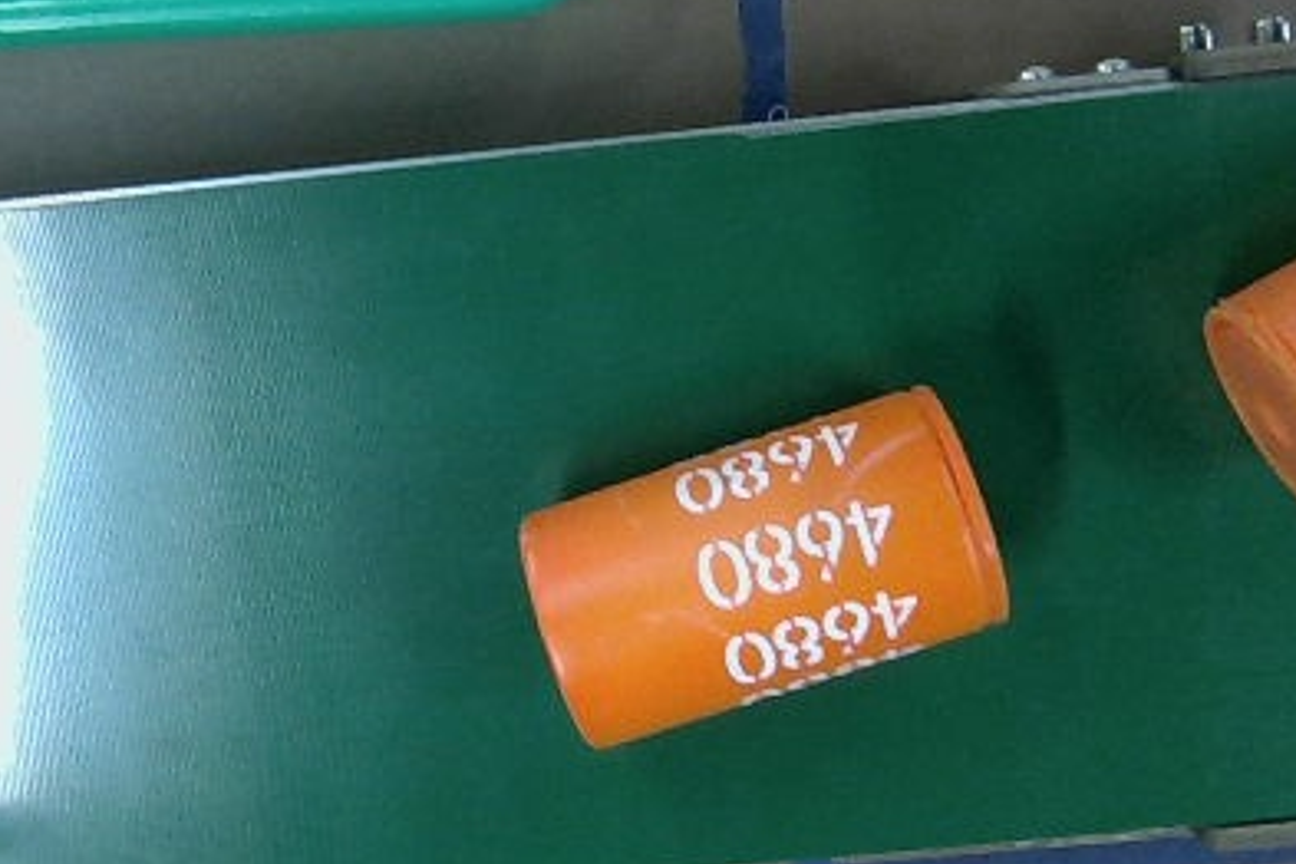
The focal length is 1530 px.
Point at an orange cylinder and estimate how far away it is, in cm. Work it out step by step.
Pixel: (812, 552)
Edge pixels: (546, 638), (980, 498)
Span in the image = √((980 − 546)² + (638 − 498)²) = 456 px
Actual span ≈ 7.9 cm
Distance = focal length × actual span ÷ span in the image = 1530 × 7.9 ÷ 456 = 26.5 cm
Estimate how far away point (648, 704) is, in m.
0.273
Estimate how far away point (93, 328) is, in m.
0.303
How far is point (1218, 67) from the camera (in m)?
0.287
